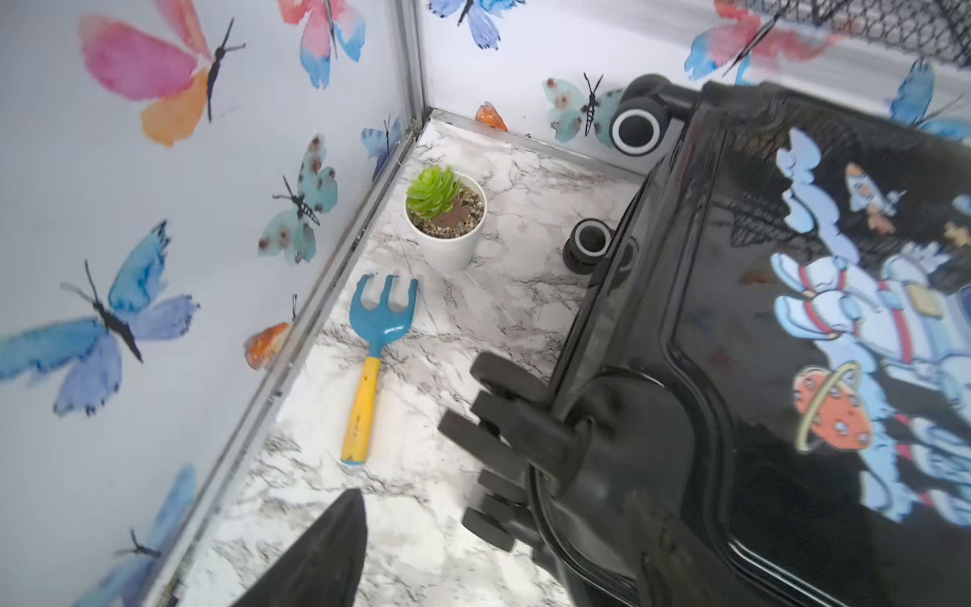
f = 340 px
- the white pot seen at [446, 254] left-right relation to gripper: left
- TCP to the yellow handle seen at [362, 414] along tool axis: 20 centimetres
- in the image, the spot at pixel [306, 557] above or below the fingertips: below
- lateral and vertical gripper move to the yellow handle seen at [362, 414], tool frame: 13 centimetres left; 16 centimetres down
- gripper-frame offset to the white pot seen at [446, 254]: 5 centimetres left; 4 centimetres down; 32 centimetres forward
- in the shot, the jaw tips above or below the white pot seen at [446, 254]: below
